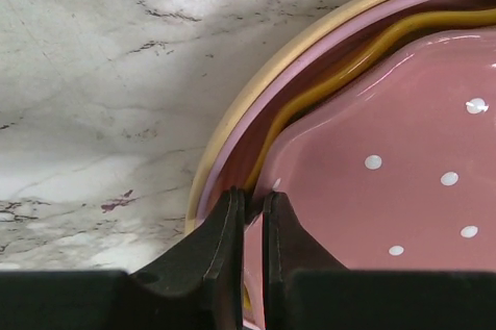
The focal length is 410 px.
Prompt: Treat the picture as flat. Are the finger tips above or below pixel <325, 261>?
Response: Above

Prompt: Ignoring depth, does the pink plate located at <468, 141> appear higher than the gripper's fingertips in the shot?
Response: Yes

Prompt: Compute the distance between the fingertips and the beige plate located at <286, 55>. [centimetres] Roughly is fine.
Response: 5 centimeters

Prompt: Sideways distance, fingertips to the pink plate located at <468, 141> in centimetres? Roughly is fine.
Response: Right 8 centimeters

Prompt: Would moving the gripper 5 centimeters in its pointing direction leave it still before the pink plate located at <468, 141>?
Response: No

